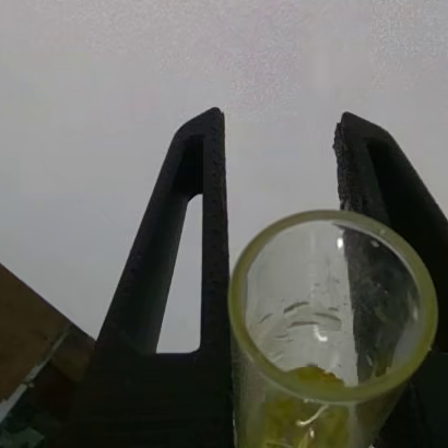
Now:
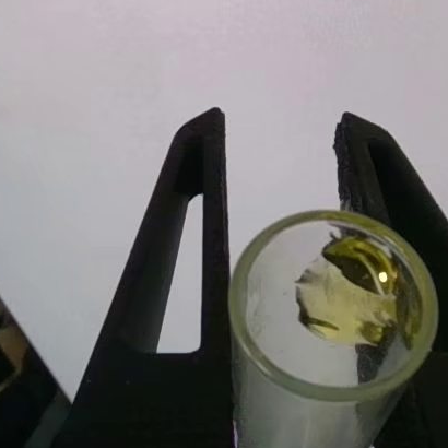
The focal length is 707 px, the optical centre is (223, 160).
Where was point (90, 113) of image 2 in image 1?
[50, 128]
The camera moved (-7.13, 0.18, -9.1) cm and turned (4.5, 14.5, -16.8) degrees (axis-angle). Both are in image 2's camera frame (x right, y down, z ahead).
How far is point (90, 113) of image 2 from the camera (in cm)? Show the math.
Match in image 1: (50, 128)
Lens distortion: small
Without the rotation = (50, 128) rotated by (-4.5, -14.5, 16.8) degrees = (-143, 101)
Shift in x = -143 - 90 = -233 px
Pixels from centre = -143 - 223 = -366 px
Depth = (focal length · move right - pixels from centre · move ahead) / shift = (707 · (-7.13) - (-366) · (-9.1)) / (-233) = (-5040.91 - 3330.6) / (-233) = -8371.51 / (-233) = 35.9 cm
